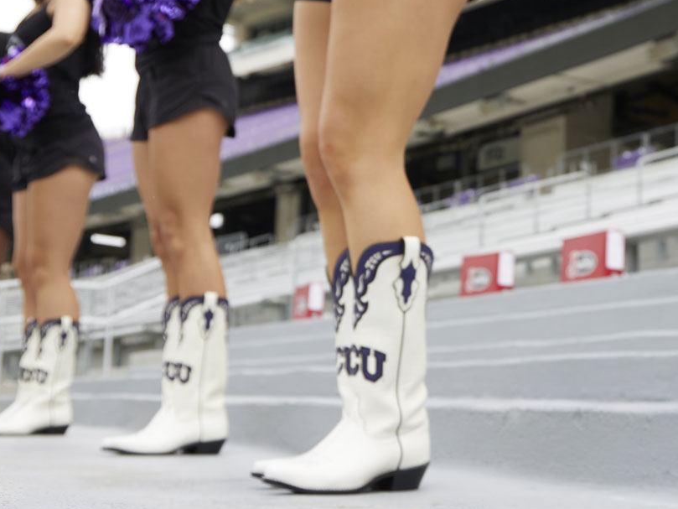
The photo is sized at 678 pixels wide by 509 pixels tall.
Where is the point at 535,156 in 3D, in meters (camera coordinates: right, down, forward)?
(3.70, -1.84, 18.86)

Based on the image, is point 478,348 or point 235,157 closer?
point 478,348

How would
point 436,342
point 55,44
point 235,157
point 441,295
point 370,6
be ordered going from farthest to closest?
point 235,157
point 441,295
point 436,342
point 55,44
point 370,6

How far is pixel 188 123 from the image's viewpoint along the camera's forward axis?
2595 mm

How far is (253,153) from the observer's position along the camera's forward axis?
19396 mm

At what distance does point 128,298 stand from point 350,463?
32.0 ft

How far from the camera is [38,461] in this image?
7.25ft

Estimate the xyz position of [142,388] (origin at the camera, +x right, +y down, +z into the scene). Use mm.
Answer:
(-888, 615, 4731)

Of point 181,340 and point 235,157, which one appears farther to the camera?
point 235,157

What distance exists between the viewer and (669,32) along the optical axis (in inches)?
529

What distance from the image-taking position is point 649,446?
5.50 ft

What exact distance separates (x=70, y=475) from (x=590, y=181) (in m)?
11.5

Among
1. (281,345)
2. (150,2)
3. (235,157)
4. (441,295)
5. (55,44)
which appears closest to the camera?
(150,2)

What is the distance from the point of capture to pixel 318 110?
6.58 ft

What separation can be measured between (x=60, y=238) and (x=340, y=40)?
193 centimetres

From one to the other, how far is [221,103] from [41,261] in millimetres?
1085

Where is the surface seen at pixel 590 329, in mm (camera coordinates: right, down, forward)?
(939, 281, 3706)

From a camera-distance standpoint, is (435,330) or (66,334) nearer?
(66,334)

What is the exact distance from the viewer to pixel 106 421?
14.6ft

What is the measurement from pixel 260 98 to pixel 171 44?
22.4m

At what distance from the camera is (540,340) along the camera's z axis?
13.3ft

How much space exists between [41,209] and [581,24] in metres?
16.8

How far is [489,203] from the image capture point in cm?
1439
